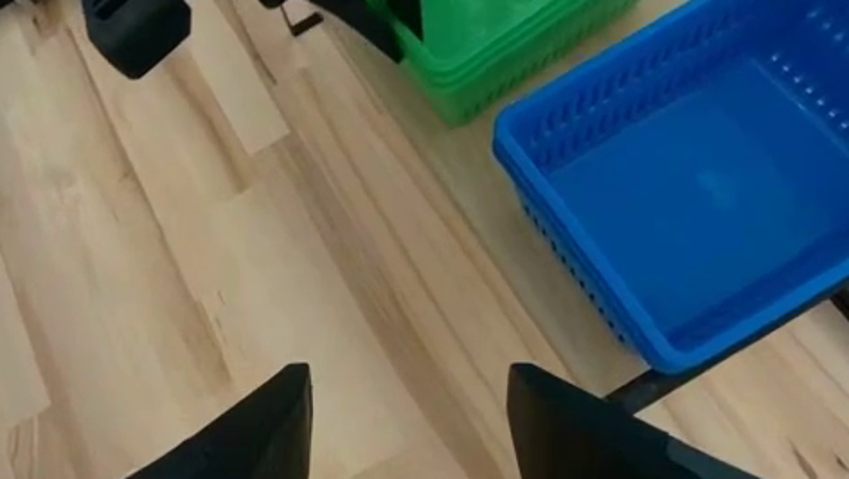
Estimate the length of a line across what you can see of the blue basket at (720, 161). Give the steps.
Physical span ≈ 11.8 cm
Edge pixels: (674, 10), (836, 287)
Span in the image = √((836 − 674)² + (287 − 10)²) = 321 px
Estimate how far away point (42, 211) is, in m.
0.517
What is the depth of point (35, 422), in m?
0.460
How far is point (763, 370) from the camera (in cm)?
38.5
